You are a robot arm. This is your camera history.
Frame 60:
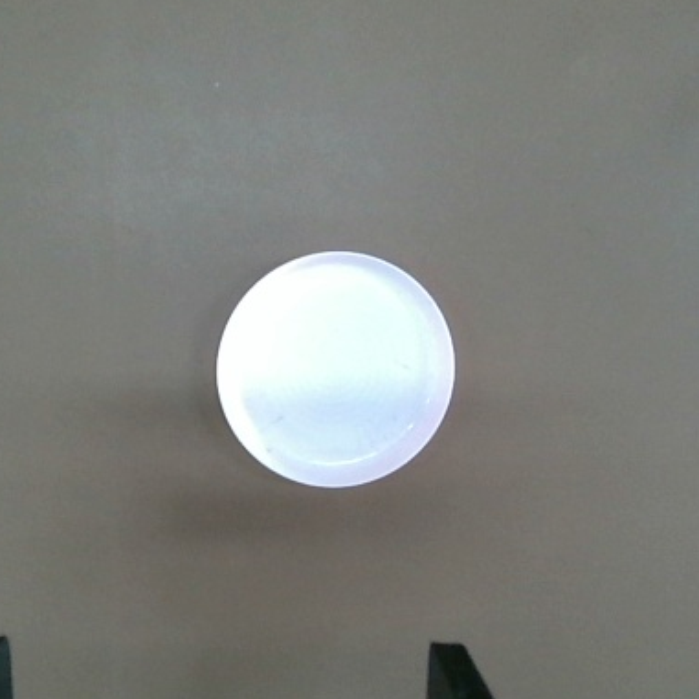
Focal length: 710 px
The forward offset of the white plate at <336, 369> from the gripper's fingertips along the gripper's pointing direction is 40.9 centimetres.
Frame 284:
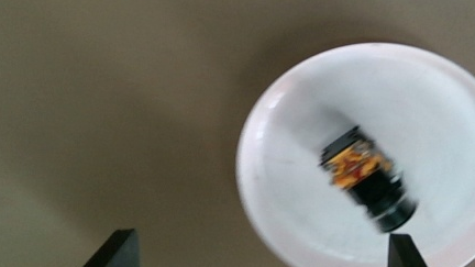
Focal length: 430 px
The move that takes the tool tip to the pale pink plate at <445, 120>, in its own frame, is 11.2 centimetres to the right, 2.5 centimetres up and 12.1 centimetres forward.
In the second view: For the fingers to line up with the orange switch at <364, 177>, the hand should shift 5.6 centimetres to the right.
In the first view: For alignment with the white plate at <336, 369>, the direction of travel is right.
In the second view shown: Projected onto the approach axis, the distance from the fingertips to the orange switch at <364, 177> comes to 10.8 centimetres.
